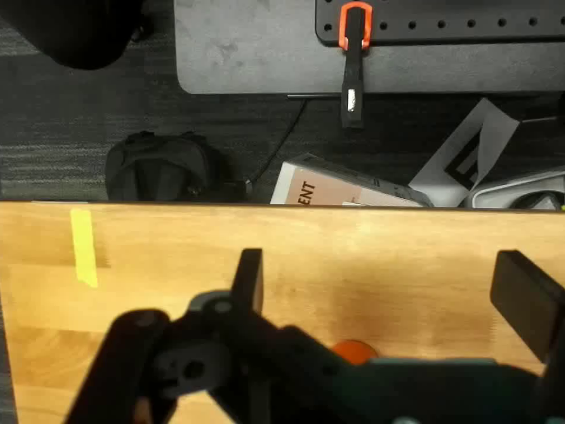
Operator: Looking at this photo, is the spot at (142,136) or the spot at (126,315) farther from where the picture was taken? Use a full sentence.
Robot: Of the spot at (142,136) and the spot at (126,315), the more remote from the camera is the spot at (142,136).
Operator: Looking at this photo, is the spot at (545,396) or the spot at (152,113) farther from where the picture was taken? Use a full sentence.
Robot: Of the spot at (545,396) and the spot at (152,113), the more remote from the camera is the spot at (152,113).
Operator: Looking at this photo, is the spot at (468,258) or the spot at (92,207) farther from where the picture was taken? Use a full sentence.
Robot: Of the spot at (468,258) and the spot at (92,207), the more remote from the camera is the spot at (92,207).
Operator: I'd like the distance from the camera to the spot at (353,254). Tell me briefly.
Robot: The spot at (353,254) is at a depth of 42.7 cm.
Operator: Estimate the real-world distance between the spot at (152,113) and the spot at (353,254). Use a full sentence.
Robot: The distance of the spot at (152,113) from the spot at (353,254) is about 97.7 cm.
